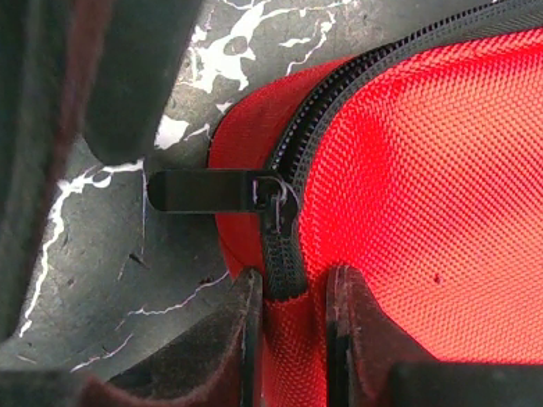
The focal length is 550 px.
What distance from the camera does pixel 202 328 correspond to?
0.099m

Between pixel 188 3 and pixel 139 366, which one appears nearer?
pixel 139 366

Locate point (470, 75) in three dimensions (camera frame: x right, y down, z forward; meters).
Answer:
(0.049, -0.032, 0.131)

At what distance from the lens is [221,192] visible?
12.6 centimetres

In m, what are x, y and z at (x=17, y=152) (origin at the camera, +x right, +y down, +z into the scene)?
(-0.029, -0.006, 0.065)

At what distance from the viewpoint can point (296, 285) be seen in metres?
0.133

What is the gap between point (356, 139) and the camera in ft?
0.424

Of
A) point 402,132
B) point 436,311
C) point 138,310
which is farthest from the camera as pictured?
point 138,310

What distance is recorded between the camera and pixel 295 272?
0.132m

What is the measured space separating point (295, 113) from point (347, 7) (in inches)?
4.22

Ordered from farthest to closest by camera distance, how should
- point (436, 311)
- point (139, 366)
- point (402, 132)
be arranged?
1. point (436, 311)
2. point (402, 132)
3. point (139, 366)

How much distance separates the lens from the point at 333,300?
0.112 m

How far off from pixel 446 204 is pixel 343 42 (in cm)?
9.9

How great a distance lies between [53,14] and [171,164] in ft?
0.498

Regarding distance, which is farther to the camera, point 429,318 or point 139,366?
point 429,318

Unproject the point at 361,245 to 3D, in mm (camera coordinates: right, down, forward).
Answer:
(24, 11, 142)

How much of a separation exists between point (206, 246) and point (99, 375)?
0.206 feet

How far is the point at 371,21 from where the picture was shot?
0.710 feet

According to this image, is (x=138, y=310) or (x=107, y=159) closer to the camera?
(x=107, y=159)

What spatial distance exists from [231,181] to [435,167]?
0.170 ft

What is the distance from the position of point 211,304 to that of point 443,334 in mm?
98

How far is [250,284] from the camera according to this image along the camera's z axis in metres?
0.125

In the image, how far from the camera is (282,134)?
126 millimetres
